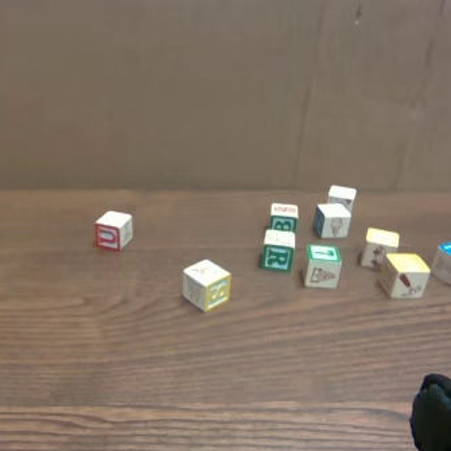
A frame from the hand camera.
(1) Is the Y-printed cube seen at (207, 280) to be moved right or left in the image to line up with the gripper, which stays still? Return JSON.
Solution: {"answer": "left"}
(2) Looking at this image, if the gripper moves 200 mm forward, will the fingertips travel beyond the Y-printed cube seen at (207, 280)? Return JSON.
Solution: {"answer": false}
